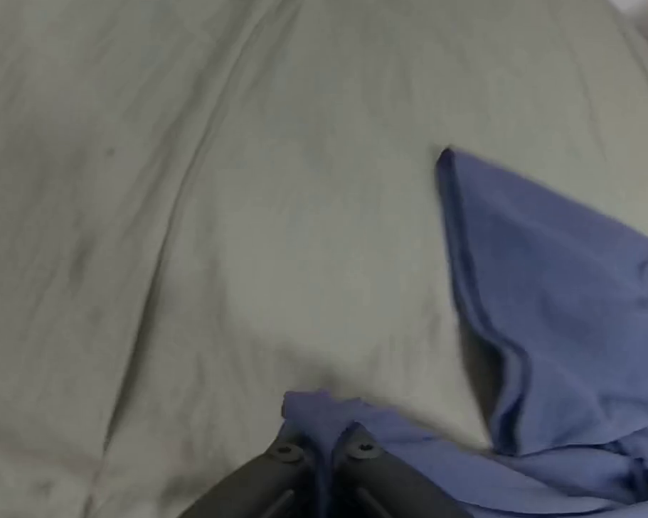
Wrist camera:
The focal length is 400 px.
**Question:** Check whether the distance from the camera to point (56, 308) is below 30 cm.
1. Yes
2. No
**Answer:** 1

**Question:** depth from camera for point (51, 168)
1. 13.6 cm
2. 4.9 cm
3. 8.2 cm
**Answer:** 1

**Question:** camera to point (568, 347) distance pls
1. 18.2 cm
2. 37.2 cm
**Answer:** 1

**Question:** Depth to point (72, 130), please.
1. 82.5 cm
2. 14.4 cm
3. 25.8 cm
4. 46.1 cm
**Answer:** 2

